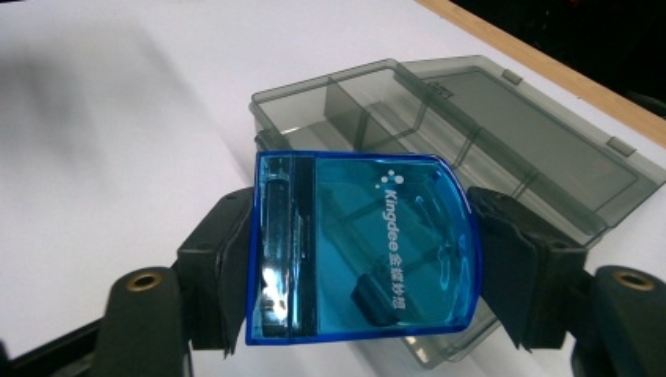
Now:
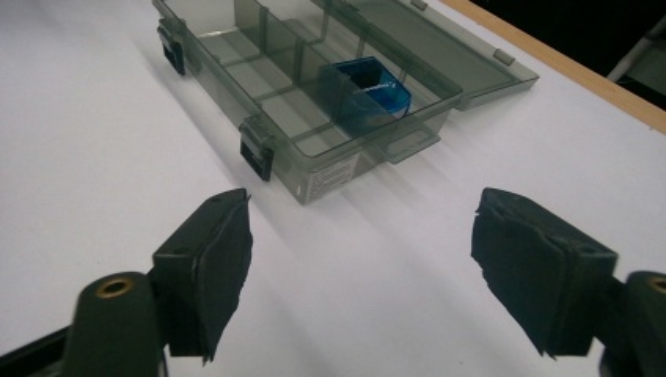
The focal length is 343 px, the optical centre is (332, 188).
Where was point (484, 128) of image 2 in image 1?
[615, 248]
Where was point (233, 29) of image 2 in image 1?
[321, 118]
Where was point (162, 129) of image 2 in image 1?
hidden
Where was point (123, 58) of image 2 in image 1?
[213, 161]
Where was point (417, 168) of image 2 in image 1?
hidden
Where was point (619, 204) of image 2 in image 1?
out of view
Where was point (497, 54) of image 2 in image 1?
[611, 142]
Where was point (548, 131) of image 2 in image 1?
out of view
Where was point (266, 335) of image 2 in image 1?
out of view
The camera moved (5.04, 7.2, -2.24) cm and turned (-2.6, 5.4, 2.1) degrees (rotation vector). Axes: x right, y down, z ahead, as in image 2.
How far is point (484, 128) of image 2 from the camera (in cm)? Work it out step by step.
In image 1: (615, 248)
Lens distortion: small
Without the rotation = (615, 248) rotated by (2.6, -5.4, -2.1) degrees = (565, 219)
Parallax in y = 219 - 128 = 91 px
Pixels from centre = 219 - 188 = 31 px
Depth = (focal length * move down - pixels from centre * move ahead) / parallax = (343 * 7.2 - 31 * (-2.24)) / 91 = (2469.6 - (-69.44)) / 91 = 2539.04 / 91 = 27.9 cm
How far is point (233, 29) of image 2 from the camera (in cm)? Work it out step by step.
In image 1: (321, 118)
Lens distortion: small
Without the rotation = (321, 118) rotated by (2.6, -5.4, -2.1) degrees = (285, 102)
Parallax in y = 102 - 29 = 73 px
Pixels from centre = 102 - 188 = -86 px
Depth = (focal length * move down - pixels from centre * move ahead) / parallax = (343 * 7.2 - (-86) * (-2.24)) / 73 = (2469.6 - 192.64) / 73 = 2276.96 / 73 = 31.2 cm
